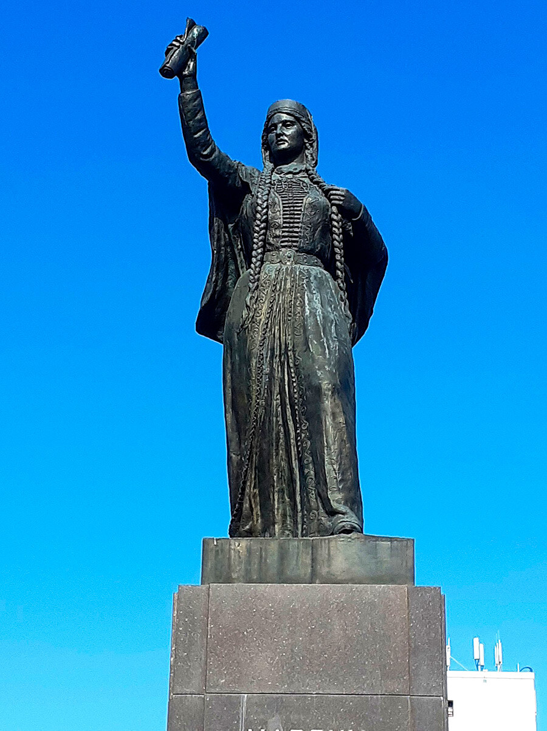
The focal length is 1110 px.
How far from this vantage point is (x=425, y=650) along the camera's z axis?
27.7 ft

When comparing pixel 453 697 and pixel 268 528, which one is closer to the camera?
pixel 268 528

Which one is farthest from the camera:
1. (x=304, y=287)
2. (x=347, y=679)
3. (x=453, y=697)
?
(x=453, y=697)

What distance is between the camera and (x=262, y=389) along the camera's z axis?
32.1ft

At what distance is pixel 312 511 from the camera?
942 centimetres

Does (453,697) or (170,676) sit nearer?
(170,676)

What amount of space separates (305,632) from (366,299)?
11.9 ft

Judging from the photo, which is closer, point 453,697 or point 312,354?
point 312,354

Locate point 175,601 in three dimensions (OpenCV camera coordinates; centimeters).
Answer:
(-78, 188, 881)

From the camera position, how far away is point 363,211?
1057cm

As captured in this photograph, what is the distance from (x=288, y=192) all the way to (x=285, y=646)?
424cm

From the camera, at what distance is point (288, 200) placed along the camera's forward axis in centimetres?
1034

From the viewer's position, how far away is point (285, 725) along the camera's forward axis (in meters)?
8.27

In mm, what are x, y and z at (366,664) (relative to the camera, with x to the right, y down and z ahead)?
(706, 2277, 8430)

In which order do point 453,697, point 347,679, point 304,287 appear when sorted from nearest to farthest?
point 347,679
point 304,287
point 453,697

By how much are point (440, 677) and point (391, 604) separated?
0.65 metres

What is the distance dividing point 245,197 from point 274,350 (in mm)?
1693

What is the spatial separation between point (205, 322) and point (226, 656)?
3506 mm

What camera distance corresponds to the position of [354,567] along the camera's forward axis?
8.84 metres

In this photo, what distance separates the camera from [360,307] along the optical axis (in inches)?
429

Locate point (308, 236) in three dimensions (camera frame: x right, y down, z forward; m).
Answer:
(0.32, -1.20, 10.29)

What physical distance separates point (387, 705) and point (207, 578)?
1804 millimetres

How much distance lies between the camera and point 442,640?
8.47 metres
